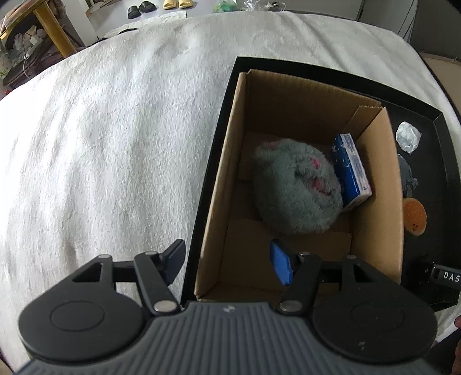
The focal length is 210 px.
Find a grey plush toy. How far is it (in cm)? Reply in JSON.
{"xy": [296, 186], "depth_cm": 16.2}
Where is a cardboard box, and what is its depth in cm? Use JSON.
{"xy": [272, 106], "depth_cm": 19.6}
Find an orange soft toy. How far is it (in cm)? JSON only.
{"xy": [410, 210], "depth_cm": 18.2}
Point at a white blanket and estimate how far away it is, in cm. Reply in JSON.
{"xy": [106, 140], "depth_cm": 27.5}
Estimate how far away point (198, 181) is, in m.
0.236
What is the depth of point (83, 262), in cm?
21.7
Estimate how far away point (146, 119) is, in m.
0.279
